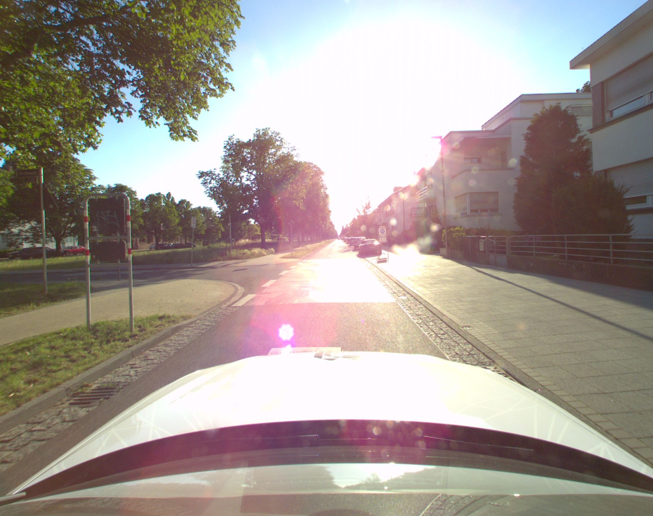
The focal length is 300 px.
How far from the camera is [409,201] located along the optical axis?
1829 inches

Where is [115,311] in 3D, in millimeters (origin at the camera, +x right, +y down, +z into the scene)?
(-4573, 1130, 6737)

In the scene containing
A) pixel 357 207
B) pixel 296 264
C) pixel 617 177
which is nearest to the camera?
pixel 617 177

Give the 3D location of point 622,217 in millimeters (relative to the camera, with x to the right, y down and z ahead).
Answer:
(8528, -1165, 8370)

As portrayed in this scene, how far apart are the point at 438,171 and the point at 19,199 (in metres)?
41.3

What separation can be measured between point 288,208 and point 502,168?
37.3 meters

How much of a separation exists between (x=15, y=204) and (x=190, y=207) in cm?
3585

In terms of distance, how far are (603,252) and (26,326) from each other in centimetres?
1363

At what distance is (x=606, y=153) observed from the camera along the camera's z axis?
1003 centimetres

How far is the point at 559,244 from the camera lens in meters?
9.21

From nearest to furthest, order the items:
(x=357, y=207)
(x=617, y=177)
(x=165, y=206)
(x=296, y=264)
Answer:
(x=617, y=177)
(x=296, y=264)
(x=165, y=206)
(x=357, y=207)

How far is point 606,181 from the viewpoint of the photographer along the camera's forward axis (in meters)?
10.2

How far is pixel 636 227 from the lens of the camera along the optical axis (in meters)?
9.24

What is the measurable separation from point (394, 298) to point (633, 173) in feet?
29.9

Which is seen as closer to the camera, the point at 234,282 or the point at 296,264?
the point at 234,282

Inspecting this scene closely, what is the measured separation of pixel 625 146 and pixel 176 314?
14.0 meters

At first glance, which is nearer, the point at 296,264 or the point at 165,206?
the point at 296,264

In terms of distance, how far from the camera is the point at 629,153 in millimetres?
9208

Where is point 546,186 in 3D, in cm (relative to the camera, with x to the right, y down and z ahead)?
(1140, -368, 1507)

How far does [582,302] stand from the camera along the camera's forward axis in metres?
5.72

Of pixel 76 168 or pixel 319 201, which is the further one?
pixel 319 201

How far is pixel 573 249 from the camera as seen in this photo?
8.84 meters

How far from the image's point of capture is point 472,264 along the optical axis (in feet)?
44.0
